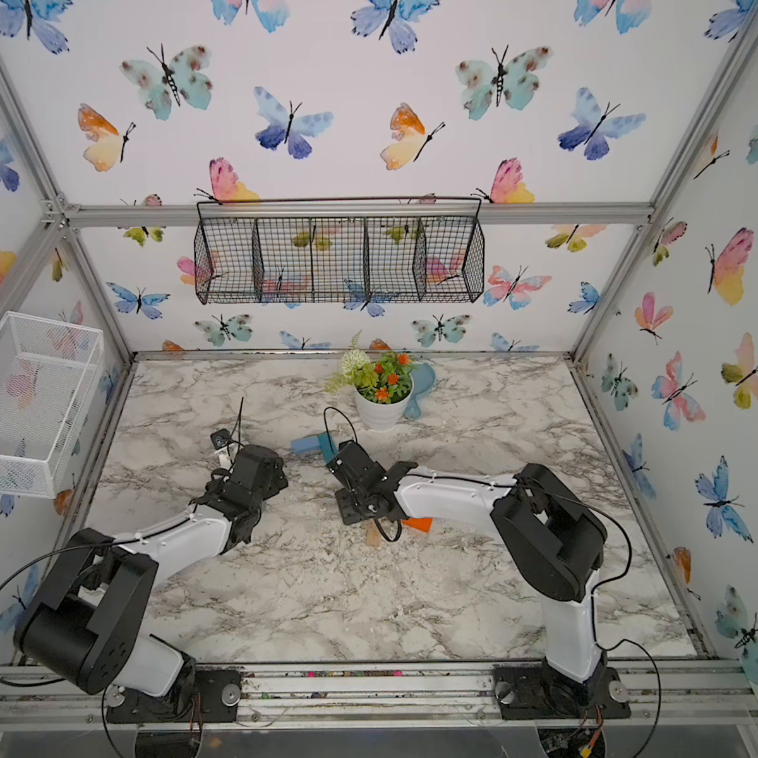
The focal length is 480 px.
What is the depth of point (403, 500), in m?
0.670
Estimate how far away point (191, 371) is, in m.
1.213
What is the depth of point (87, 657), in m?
0.429
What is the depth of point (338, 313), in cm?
119.4
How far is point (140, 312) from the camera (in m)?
1.170
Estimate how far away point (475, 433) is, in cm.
108.8
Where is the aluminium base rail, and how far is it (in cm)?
(297, 689), 77.1 cm
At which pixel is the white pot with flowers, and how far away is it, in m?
(384, 383), 0.989 m
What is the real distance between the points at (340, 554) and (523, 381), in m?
0.641
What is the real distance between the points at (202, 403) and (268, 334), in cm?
25.0
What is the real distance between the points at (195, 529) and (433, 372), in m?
0.771
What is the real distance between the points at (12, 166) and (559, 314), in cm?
120.4
